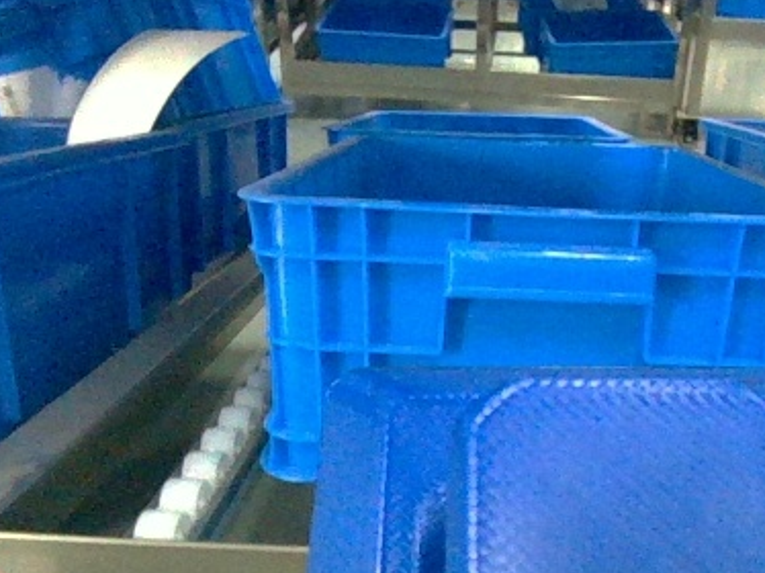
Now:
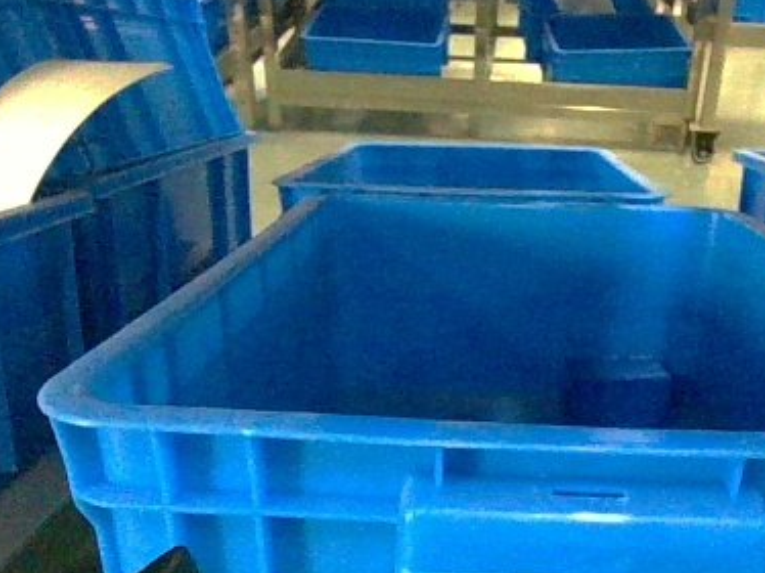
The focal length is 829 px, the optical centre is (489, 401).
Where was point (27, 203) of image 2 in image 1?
[148, 131]
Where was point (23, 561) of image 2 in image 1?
[161, 377]
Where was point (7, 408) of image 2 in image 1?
[136, 281]
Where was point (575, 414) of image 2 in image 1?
hidden
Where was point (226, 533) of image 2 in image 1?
[343, 277]
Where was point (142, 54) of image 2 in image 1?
[210, 29]
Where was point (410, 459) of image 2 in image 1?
[451, 229]
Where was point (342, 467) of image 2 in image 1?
[414, 231]
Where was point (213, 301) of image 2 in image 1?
[311, 176]
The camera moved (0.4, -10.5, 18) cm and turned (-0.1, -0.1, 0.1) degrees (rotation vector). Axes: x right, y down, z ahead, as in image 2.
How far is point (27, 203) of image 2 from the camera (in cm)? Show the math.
In image 1: (148, 131)
Lens distortion: small
Without the rotation = (148, 131) rotated by (0.1, 0.1, -0.1) degrees = (149, 130)
Parallax in x = 149 - 27 = 122 px
Pixels from centre = 149 - 489 = -340 px
Depth = (focal length × move right - pixels from centre × move ahead) / parallax = (829 × 0.4 - (-340) × 18) / 122 = (331.6 - (-6120)) / 122 = 6451.6 / 122 = 52.9 cm
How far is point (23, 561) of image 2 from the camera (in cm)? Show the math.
In image 1: (161, 377)
Lens distortion: small
Without the rotation = (161, 377) rotated by (0.1, 0.1, -0.1) degrees = (163, 376)
Parallax in y = 376 - 561 = -185 px
Pixels from centre = 376 - 401 = -25 px
Depth = (focal length × move down - pixels from centre × move ahead) / parallax = (829 × (-10.5) - (-25) × 18) / (-185) = (-8704.5 - (-450)) / (-185) = -8254.5 / (-185) = 44.6 cm
